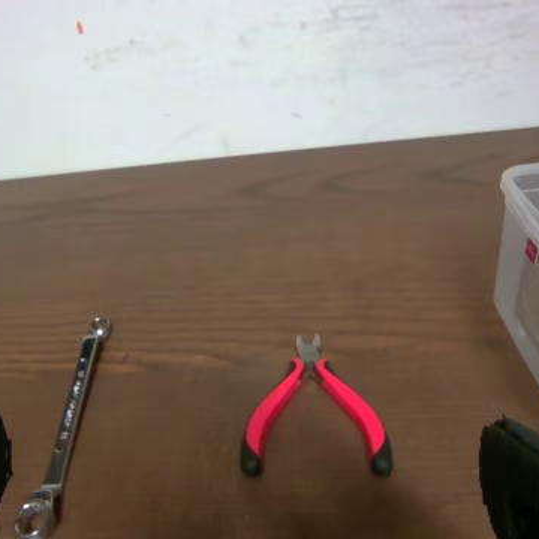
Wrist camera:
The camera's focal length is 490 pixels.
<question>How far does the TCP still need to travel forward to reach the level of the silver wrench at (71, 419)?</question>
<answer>159 millimeters</answer>
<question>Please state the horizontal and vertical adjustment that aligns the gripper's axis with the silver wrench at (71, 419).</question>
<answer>left by 109 millimeters, down by 144 millimeters</answer>
